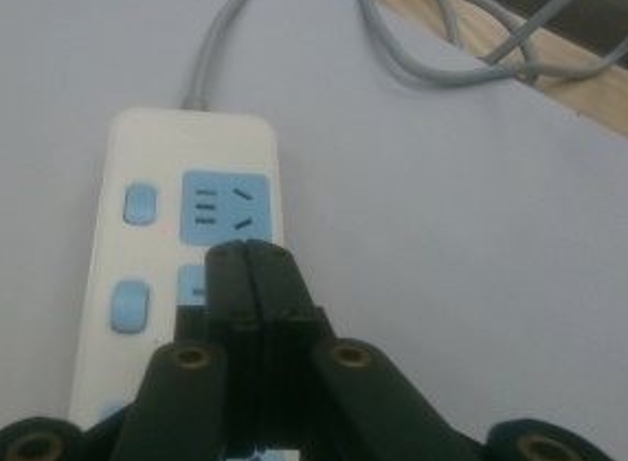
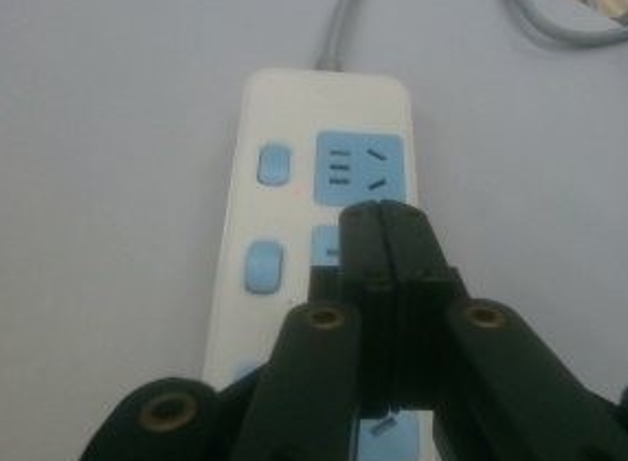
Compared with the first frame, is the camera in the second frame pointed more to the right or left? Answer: left
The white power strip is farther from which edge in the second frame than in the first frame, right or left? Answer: left
